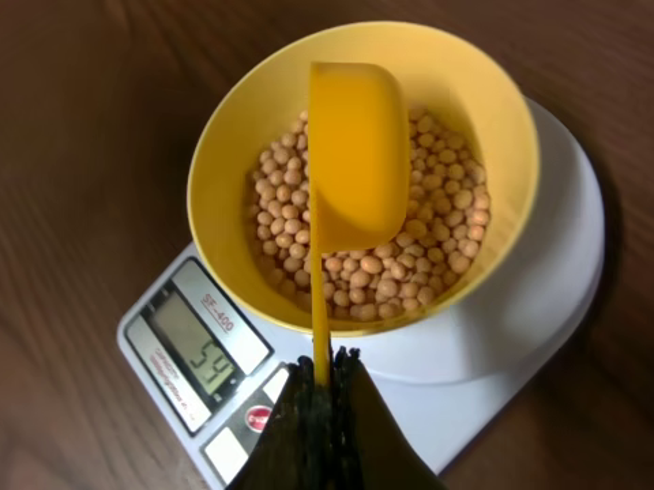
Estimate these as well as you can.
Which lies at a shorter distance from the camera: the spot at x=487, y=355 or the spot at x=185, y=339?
The spot at x=487, y=355.
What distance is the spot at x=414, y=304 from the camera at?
~16.0 centimeters.
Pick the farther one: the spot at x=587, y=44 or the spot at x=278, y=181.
The spot at x=587, y=44.
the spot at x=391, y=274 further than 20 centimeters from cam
No.
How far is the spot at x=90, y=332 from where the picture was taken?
~24.4 centimeters.
